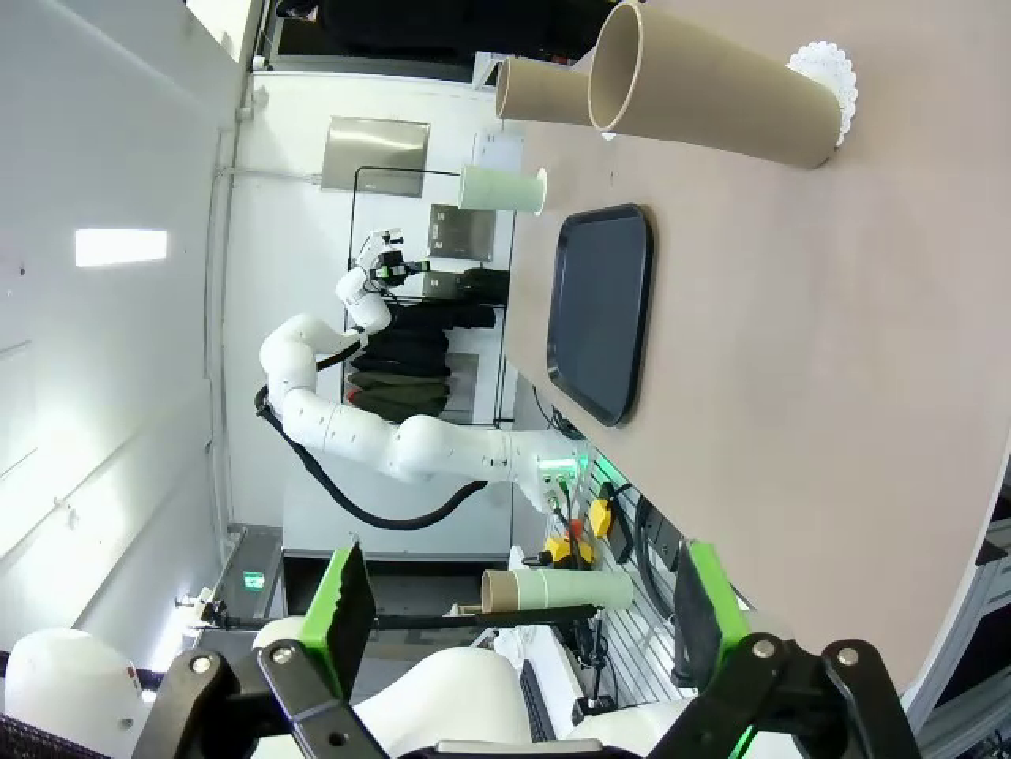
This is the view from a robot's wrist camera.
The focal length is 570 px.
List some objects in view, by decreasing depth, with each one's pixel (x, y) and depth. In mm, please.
metal wall box: [455, 233], 4344 mm
dark hanging clothes: [395, 405], 4326 mm
dark hanging clothes: [362, 380], 4237 mm
dark hanging clothes: [362, 362], 4215 mm
dark hanging clothes: [409, 353], 4197 mm
dark hanging clothes: [424, 315], 4188 mm
dark hanging clothes: [392, 337], 4147 mm
green exit sign: [253, 581], 4093 mm
metal wall box: [353, 143], 4040 mm
light green cylinder: [481, 187], 1016 mm
light green cylinder: [544, 589], 889 mm
brown cardboard tube: [499, 589], 875 mm
black tray: [604, 256], 731 mm
brown cardboard tube: [526, 89], 641 mm
white scalloped disc: [826, 64], 314 mm
brown cardboard tube: [654, 73], 270 mm

